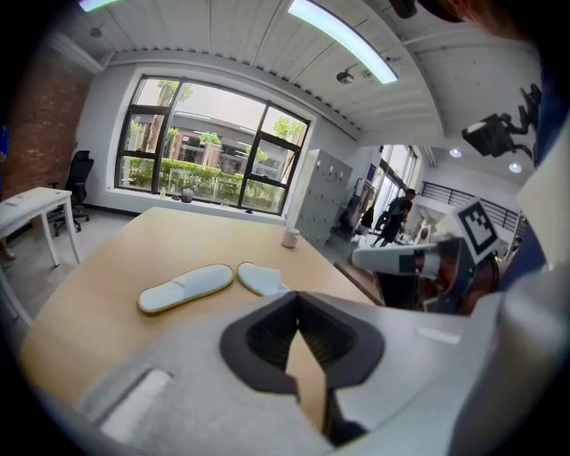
pixel 212,217 minus pixel 205,285 depth ... 46cm
camera-to-pixel 186,149 distance ... 180cm
distant one of pixel 234,153, pixel 170,235 ... pixel 234,153
pixel 348,268 depth ... 206cm
camera-to-pixel 229,112 distance ... 183cm
pixel 229,112 distance from pixel 186,149 ... 99cm
